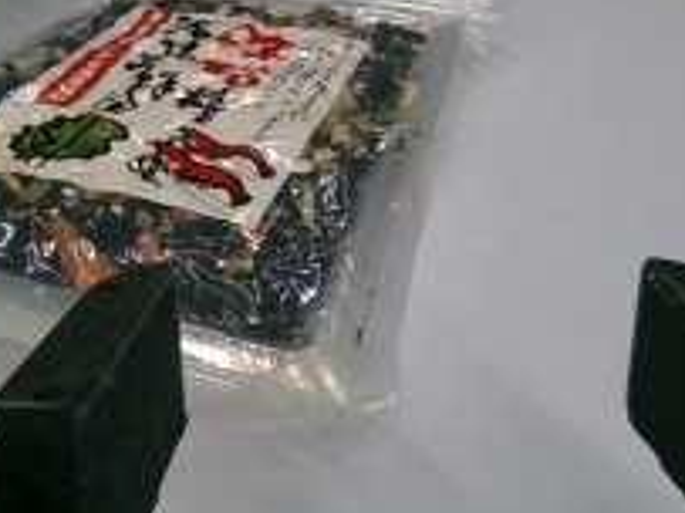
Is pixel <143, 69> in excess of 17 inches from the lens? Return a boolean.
false
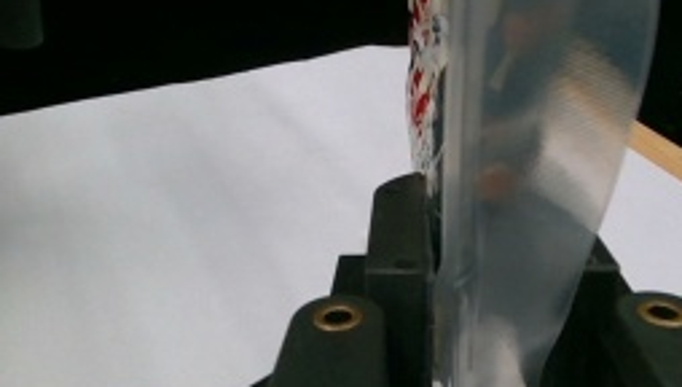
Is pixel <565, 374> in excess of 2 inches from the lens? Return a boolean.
true
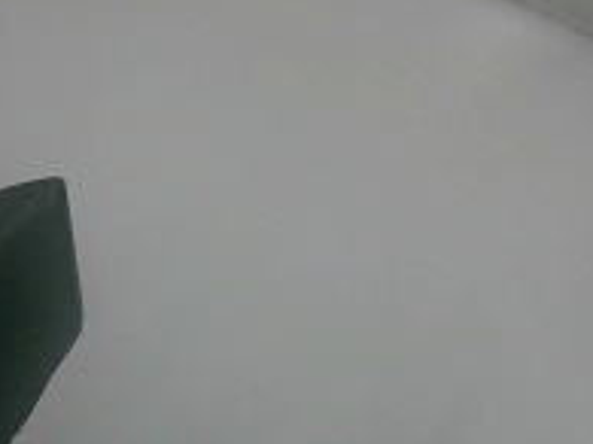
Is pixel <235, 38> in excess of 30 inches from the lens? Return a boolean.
false
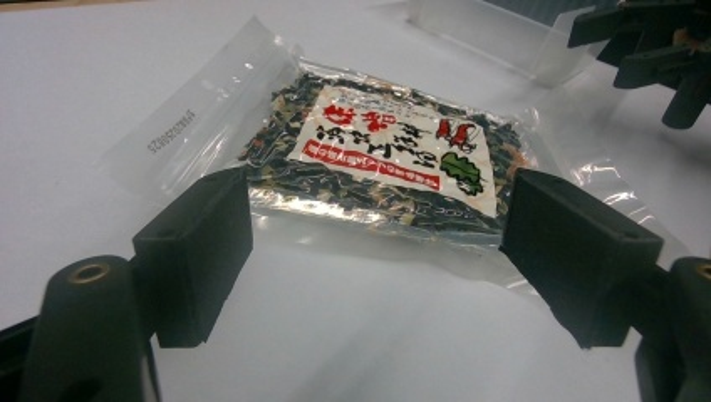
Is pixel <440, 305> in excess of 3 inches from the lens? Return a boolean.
true
